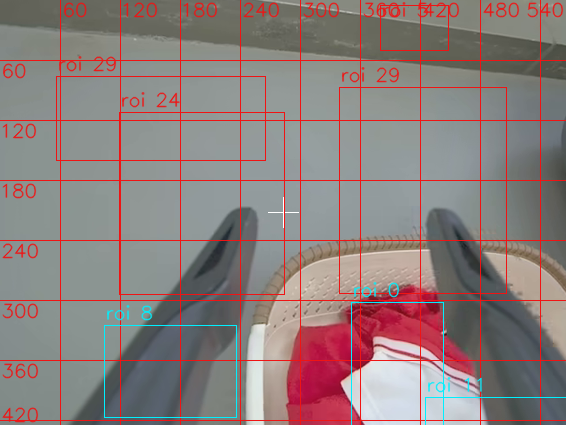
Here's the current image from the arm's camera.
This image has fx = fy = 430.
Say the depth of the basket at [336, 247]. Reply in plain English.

The basket at [336, 247] sits about 30.5 cm away.

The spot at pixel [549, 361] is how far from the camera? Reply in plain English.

It's 6.4 cm away.

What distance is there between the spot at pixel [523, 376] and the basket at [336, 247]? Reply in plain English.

That's roughly 24.2 cm.

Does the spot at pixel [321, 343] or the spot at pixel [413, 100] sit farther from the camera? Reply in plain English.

I'd go with the spot at pixel [413, 100].

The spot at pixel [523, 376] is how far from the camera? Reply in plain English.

I'd estimate 6.3 cm.

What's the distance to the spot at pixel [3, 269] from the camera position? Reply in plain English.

Looks like 38.9 cm.

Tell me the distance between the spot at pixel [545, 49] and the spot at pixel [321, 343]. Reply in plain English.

Looks like 57.5 cm.

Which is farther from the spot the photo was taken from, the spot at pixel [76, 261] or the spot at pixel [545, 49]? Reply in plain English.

the spot at pixel [545, 49]

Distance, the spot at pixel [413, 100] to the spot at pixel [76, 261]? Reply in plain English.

Around 45.5 cm.

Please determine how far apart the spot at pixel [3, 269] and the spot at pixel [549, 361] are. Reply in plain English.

I get 42.9 cm.

